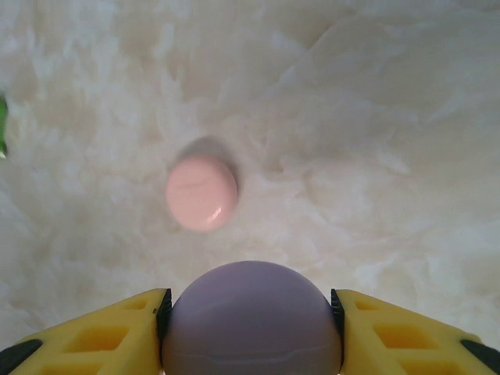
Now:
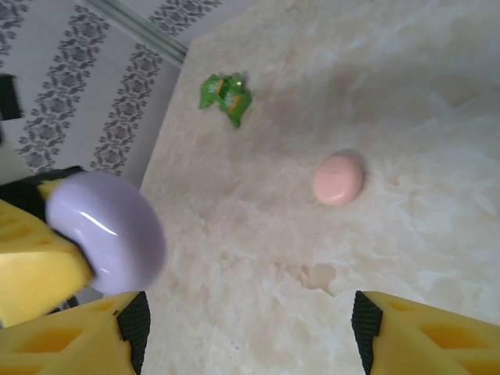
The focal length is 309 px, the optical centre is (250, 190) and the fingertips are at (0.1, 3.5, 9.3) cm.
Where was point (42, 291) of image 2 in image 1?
out of view
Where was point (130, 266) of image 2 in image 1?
out of view
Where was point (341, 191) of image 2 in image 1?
[216, 207]
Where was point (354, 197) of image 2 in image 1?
[233, 205]
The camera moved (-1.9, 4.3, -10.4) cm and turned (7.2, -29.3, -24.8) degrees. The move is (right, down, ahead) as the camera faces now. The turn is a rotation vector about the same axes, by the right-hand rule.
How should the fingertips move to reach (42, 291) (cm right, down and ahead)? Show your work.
In image 1: out of view, so can't triangulate
Estimated depth ≈ 10.4 cm
Right of the camera = (x - centre x) · depth / focal length = (42 - 250) · 10.4 / 309 = -7.0 cm
Down from the camera = (y - centre y) · depth / focal length = (291 - 190) · 10.4 / 309 = 3.4 cm
From the fingertips = (right, down, depth) - fingertips = (-7.0, 3.4, 10.4) - (0.1, 3.5, 9.3) = (-7.1, -0.1, 1.1) cm
Between the fingers? no
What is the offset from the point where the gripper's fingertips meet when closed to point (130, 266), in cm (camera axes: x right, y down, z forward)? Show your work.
In image 1: out of view, so can't triangulate
Estimated depth ≈ 10.1 cm
Right of the camera = (x - centre x) · depth / focal length = (130 - 250) · 10.1 / 309 = -3.9 cm
Down from the camera = (y - centre y) · depth / focal length = (266 - 190) · 10.1 / 309 = 2.5 cm
From the fingertips = (right, down, depth) - fingertips = (-3.9, 2.5, 10.1) - (0.1, 3.5, 9.3) = (-4.0, -1.0, 0.8) cm
Between the fingers? maybe
